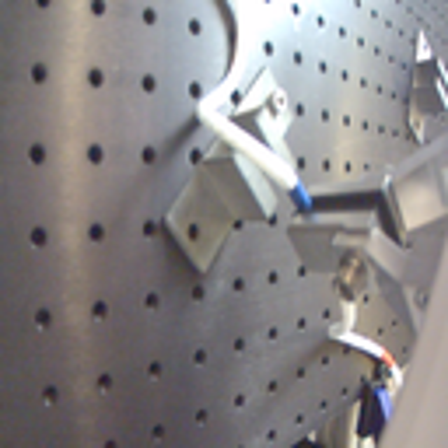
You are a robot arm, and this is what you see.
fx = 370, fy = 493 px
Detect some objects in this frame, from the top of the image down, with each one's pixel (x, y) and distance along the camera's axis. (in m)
metal bracket: [428, 99]; 0.303 m
metal bracket: [225, 190]; 0.172 m

